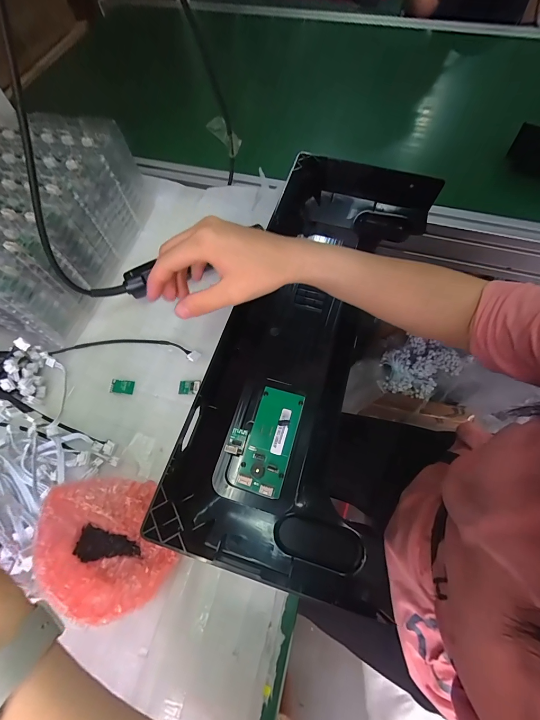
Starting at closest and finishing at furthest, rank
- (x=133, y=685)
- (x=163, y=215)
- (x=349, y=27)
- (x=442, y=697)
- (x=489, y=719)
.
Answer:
(x=489, y=719) < (x=133, y=685) < (x=442, y=697) < (x=163, y=215) < (x=349, y=27)

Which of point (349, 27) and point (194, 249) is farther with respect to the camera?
point (349, 27)

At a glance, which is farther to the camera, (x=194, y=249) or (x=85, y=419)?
(x=85, y=419)

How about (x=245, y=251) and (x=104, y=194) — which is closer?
(x=245, y=251)

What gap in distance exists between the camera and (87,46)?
3.332ft

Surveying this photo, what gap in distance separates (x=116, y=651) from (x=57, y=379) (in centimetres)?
28.4

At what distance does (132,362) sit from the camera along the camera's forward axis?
1.314 feet

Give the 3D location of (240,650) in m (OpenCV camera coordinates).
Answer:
(-0.025, 0.243, 0.274)

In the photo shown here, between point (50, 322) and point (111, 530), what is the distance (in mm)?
270

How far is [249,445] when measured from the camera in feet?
1.129

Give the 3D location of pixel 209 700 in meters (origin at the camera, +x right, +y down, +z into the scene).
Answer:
(-0.049, 0.279, 0.268)

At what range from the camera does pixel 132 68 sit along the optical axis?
3.387 feet

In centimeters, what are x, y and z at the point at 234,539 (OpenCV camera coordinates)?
(-3.3, 16.4, 30.0)

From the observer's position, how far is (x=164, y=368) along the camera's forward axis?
1.298 ft

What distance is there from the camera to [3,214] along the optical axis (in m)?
0.368

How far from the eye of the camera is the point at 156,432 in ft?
1.199

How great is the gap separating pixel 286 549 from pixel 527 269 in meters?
0.554

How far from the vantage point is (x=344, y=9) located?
885 mm

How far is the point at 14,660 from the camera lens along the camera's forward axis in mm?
173

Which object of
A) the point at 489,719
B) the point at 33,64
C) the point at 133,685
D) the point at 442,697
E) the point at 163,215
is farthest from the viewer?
the point at 33,64

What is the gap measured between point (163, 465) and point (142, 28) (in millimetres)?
1225

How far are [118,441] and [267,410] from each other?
6.52 inches

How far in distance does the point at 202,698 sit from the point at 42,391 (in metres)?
0.342
